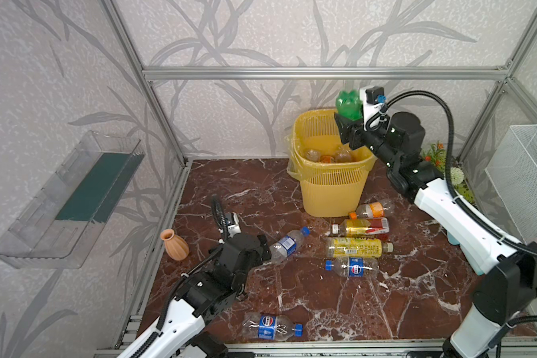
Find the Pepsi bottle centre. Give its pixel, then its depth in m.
(349, 267), 0.867 m
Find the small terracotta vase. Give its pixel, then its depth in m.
(176, 247), 0.887 m
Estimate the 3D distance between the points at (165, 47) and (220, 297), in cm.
79.0
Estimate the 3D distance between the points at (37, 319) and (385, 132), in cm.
83.9
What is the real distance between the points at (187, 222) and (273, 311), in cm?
44.3
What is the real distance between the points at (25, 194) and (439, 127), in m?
1.253
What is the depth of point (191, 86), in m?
1.015
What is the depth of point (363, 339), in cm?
80.4
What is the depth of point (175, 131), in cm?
114.7
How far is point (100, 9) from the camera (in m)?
0.791
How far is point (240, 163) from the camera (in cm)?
122.3
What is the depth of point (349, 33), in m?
0.889
